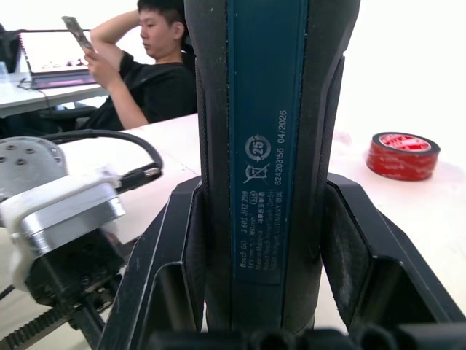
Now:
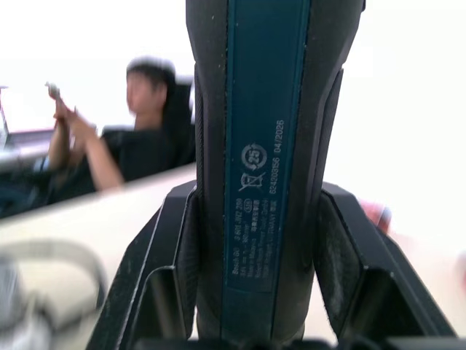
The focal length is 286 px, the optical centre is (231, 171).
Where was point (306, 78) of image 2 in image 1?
on the gripper
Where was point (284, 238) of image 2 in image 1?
on the gripper
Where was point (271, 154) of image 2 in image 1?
moved
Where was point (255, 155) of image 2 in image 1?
moved
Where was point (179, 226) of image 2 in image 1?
on the gripper
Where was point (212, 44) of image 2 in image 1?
on the gripper
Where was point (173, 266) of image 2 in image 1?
on the gripper
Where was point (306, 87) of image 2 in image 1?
on the gripper
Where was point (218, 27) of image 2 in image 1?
on the gripper
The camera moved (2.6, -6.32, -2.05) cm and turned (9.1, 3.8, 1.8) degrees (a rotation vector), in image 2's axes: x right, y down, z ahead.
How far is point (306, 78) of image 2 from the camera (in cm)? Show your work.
Match in image 1: it moves with the camera, so can't triangulate
Depth by eye ≈ 6.0 cm
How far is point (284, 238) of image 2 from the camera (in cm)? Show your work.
Match in image 1: it moves with the camera, so can't triangulate
Depth by eye ≈ 7.2 cm
